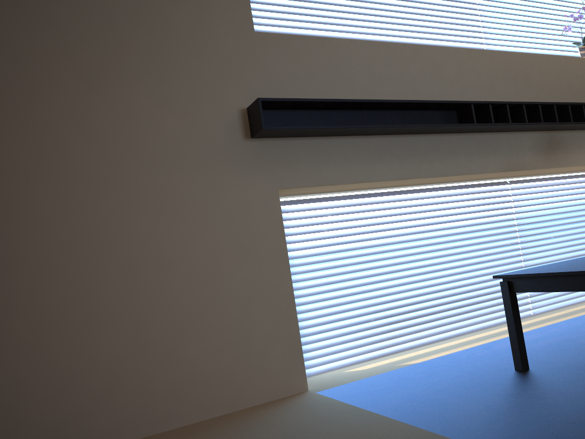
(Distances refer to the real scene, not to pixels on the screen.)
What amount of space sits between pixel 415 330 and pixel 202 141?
242 cm

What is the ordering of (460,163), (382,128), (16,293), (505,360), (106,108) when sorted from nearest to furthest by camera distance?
(16,293) → (106,108) → (505,360) → (382,128) → (460,163)

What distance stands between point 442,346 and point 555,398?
1.67 metres

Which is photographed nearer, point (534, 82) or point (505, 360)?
point (505, 360)

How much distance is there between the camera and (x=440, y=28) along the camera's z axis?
4.90 meters

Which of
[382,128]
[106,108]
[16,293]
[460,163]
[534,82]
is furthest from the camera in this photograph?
[534,82]

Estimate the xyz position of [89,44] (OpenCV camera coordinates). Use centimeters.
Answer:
(-123, -114, 308)

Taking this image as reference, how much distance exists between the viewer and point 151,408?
299cm

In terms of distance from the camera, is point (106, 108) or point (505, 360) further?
point (505, 360)

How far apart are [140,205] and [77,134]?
54cm

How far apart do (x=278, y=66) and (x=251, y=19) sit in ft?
1.22

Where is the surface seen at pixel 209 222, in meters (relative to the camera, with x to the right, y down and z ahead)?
(-0.54, -0.07, 3.28)

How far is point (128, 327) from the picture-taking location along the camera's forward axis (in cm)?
299

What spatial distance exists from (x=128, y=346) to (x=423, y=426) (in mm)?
1703

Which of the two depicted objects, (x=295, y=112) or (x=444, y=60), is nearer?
(x=295, y=112)

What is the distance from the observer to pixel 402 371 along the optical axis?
11.8ft

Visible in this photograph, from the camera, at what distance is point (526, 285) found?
3.07m

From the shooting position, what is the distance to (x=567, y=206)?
5434 mm

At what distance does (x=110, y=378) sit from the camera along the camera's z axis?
2.91 meters

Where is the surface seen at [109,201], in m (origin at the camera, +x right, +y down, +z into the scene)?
(-1.09, -0.19, 3.03)

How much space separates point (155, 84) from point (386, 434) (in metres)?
2.46

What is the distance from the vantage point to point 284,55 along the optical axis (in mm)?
3685

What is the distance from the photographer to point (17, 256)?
278cm
